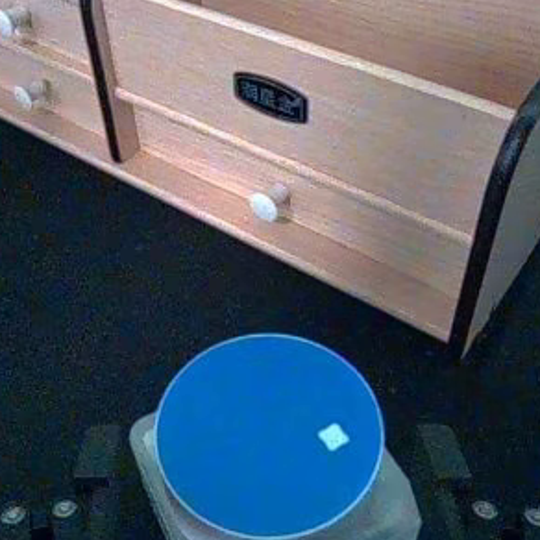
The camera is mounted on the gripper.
[request] How much jaw opening does the blue lid at (x=269, y=422) require?
(A) 75mm (B) 52mm (C) 108mm (D) 36mm
[reply] B
[request] how far away is the blue lid at (x=269, y=422) from the camera in this shot
(A) 170mm (B) 278mm
[reply] A
